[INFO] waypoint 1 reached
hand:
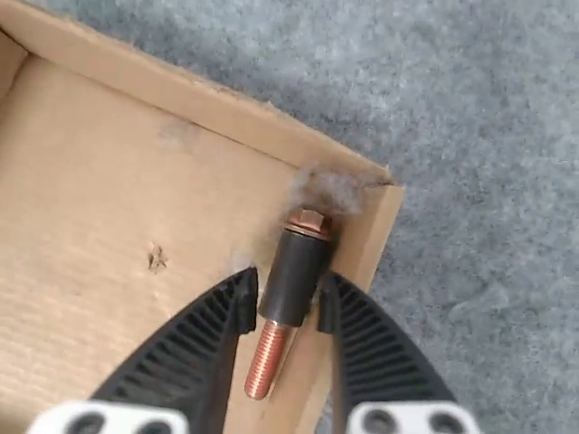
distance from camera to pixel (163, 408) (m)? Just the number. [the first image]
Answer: 0.077
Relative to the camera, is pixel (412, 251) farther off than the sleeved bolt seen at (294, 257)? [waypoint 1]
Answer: yes
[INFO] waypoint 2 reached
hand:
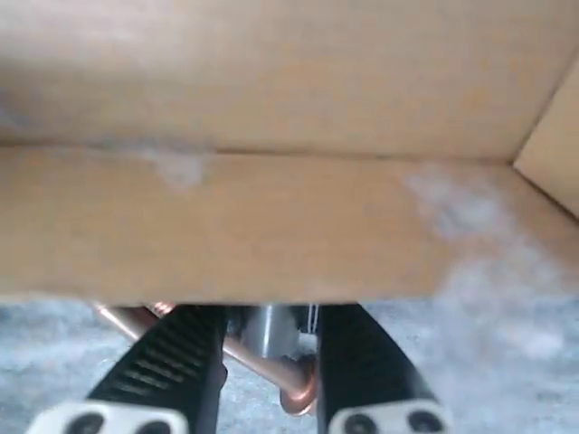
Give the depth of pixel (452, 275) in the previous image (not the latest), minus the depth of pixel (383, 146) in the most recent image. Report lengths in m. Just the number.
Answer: 0.111
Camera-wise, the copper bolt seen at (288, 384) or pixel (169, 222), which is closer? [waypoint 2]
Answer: pixel (169, 222)
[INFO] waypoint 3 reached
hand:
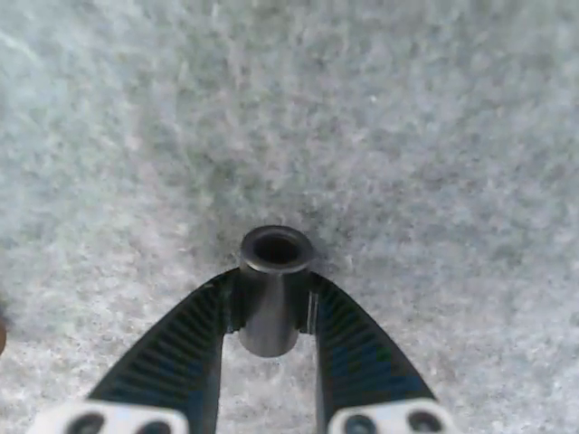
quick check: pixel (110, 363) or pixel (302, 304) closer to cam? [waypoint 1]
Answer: pixel (302, 304)
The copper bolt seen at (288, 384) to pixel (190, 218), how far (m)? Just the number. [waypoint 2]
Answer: 0.084
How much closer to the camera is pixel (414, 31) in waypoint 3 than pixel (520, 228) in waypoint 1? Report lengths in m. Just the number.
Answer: 0.115
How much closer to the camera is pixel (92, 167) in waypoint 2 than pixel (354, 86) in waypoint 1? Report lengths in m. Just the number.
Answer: 0.122
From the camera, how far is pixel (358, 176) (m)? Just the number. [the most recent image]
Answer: 0.110
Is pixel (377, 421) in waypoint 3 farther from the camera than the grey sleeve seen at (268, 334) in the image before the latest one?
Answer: no
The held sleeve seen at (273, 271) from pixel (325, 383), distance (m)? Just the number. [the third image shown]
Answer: 0.028
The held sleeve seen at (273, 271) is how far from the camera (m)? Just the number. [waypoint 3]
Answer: 0.100
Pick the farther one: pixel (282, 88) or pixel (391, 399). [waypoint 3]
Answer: pixel (282, 88)
